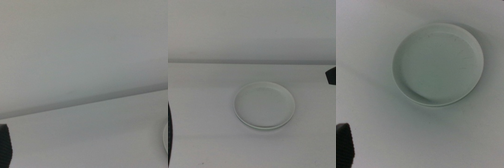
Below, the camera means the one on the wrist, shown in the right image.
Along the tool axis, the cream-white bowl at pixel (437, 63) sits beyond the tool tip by 0.332 metres.
